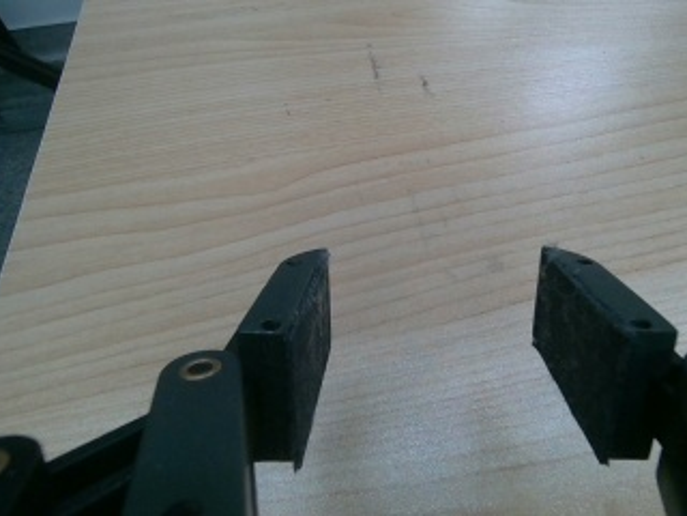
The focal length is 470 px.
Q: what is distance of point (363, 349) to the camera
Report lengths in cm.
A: Its depth is about 14.3 cm.
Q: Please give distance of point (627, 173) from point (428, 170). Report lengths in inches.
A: Somewhere around 3.1 in.
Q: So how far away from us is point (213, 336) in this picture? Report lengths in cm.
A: Somewhere near 15.1 cm.
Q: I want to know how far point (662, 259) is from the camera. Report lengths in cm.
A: Somewhere near 14.8 cm.
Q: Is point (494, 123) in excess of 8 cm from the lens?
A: Yep
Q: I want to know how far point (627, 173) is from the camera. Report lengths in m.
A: Approximately 0.171 m.
